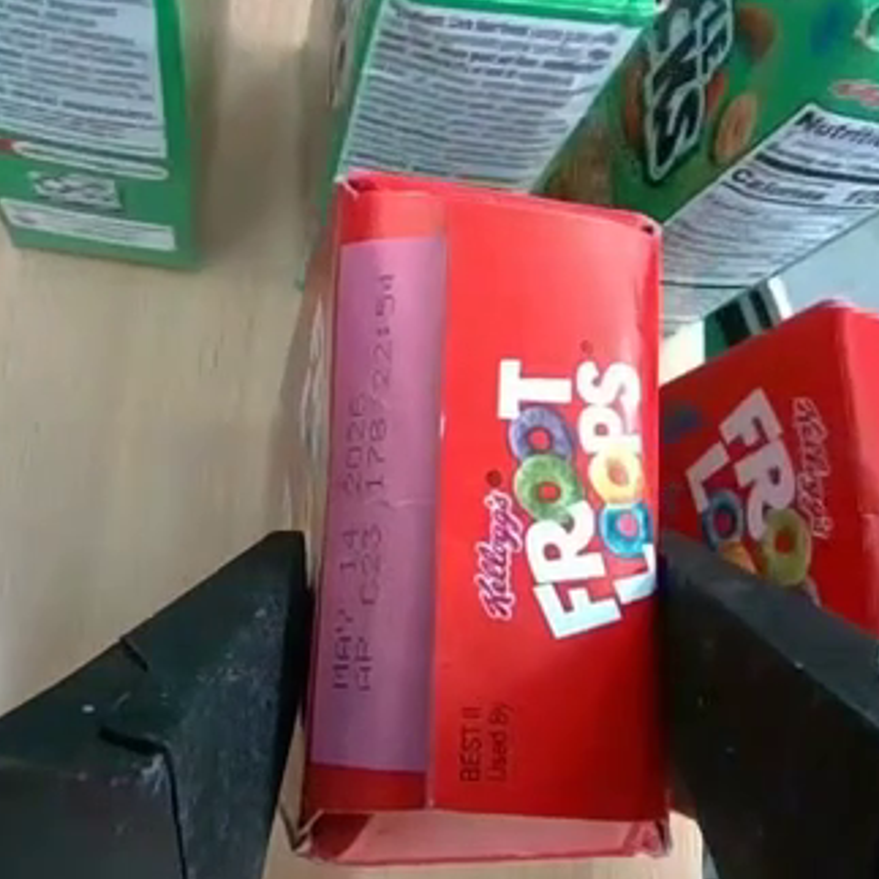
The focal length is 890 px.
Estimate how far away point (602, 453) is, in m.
0.094
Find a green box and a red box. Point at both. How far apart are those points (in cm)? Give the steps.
Green box: pixel (66, 28), depth ≈ 12.5 cm
Red box: pixel (477, 325), depth ≈ 9.4 cm
Gap in the image plane ≈ 7.2 cm
Depth gap = 12.5 - 9.4 = 3.1 cm
Total distance = √(gap in the image plane² + depth gap²) = √(7.2² + 3.1²) = 7.8 cm
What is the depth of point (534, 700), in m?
0.087
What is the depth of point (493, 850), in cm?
8.7
